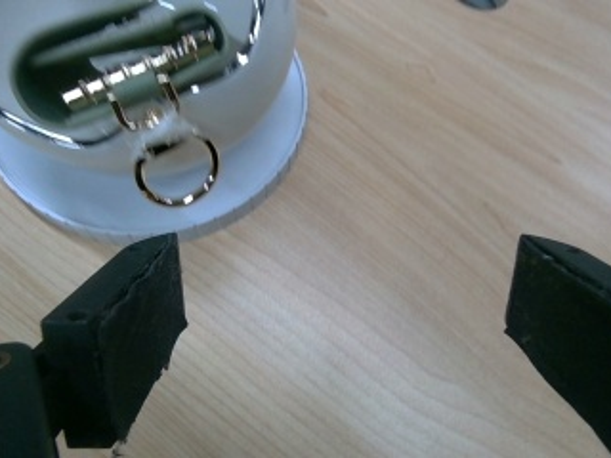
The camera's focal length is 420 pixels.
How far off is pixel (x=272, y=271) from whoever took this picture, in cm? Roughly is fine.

21

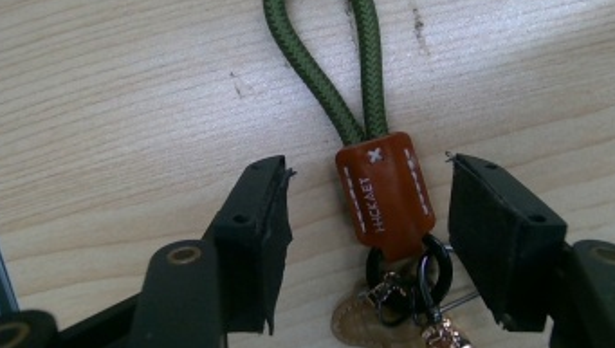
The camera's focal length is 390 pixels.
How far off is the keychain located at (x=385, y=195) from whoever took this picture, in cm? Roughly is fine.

12

